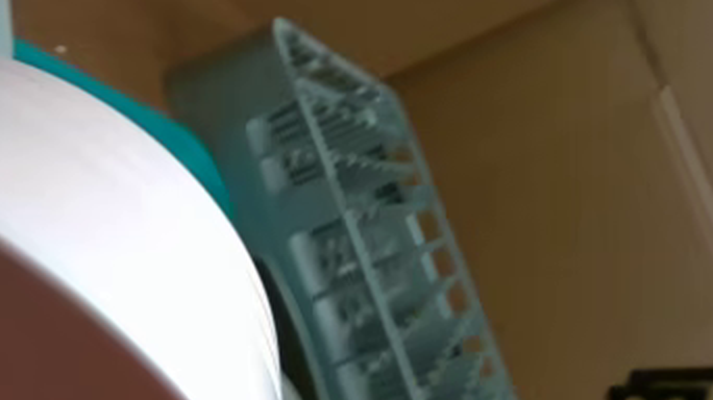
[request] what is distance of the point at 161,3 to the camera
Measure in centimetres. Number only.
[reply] 58.9
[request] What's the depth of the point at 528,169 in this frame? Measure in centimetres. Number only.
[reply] 111.6
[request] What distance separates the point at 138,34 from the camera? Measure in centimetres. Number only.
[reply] 52.3
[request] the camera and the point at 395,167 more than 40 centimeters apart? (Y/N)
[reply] Y.
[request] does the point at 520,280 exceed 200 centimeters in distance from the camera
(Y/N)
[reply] N.
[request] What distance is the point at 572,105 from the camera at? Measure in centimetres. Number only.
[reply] 111.1
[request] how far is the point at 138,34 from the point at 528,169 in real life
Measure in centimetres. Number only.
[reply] 74.4
